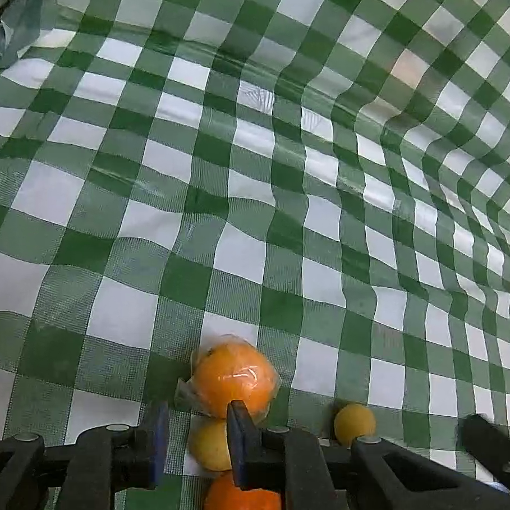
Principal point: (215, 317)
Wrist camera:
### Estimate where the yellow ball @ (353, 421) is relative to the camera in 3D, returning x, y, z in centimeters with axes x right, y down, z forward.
(9.1, 6.8, 23.1)

